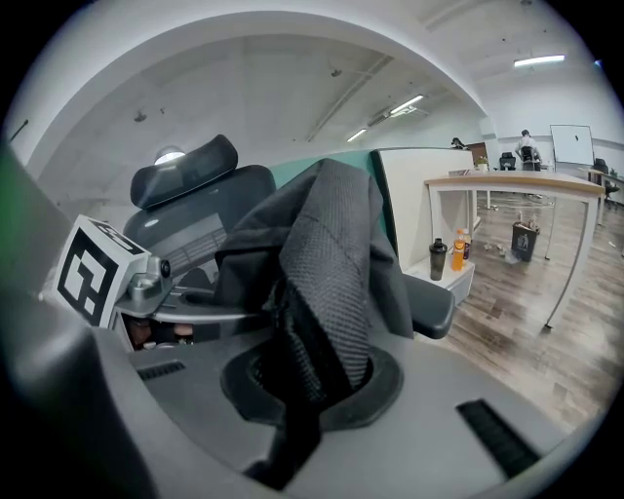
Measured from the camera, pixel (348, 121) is 412.5 centimeters away.
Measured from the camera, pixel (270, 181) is 41.7 centimeters away.
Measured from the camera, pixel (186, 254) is 32.7 centimeters away.
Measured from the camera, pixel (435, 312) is 14.0 centimeters away.
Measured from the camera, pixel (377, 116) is 387.1 centimeters away.
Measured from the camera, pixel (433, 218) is 84.8 centimeters away.
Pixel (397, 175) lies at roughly 68.0 centimeters from the camera.
